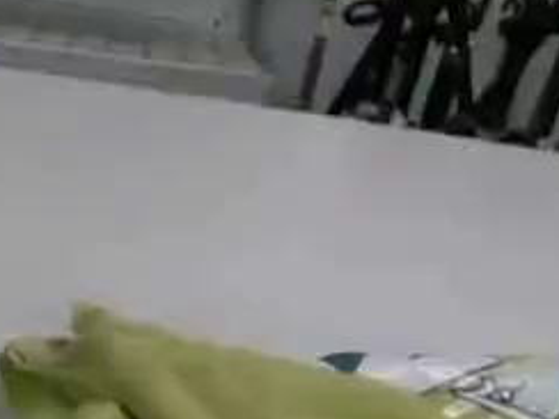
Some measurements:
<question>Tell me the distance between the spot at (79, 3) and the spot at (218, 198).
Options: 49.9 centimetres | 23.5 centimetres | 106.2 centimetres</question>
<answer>106.2 centimetres</answer>
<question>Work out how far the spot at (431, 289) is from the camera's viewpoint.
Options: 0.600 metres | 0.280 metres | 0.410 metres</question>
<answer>0.410 metres</answer>
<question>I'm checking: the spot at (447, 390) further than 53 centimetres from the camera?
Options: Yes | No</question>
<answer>No</answer>
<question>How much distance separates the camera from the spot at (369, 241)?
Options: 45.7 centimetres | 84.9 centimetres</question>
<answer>45.7 centimetres</answer>
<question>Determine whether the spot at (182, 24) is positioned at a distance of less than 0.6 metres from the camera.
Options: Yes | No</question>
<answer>No</answer>
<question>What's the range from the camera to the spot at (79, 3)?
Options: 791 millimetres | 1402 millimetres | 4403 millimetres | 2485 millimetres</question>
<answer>1402 millimetres</answer>
